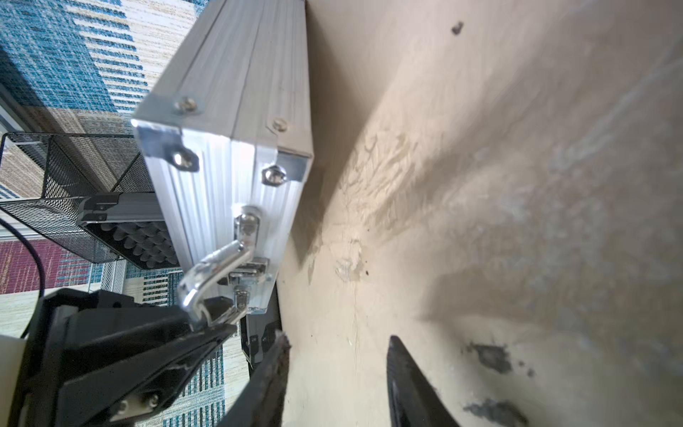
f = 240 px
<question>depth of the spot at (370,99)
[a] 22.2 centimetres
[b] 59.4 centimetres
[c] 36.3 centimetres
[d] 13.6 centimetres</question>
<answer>[d]</answer>
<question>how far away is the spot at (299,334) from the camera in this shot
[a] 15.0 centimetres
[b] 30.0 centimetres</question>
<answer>[b]</answer>
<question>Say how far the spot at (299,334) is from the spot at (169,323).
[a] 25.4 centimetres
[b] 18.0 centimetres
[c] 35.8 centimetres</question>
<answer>[b]</answer>
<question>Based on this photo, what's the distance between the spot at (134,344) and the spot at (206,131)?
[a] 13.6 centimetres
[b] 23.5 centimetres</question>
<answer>[a]</answer>
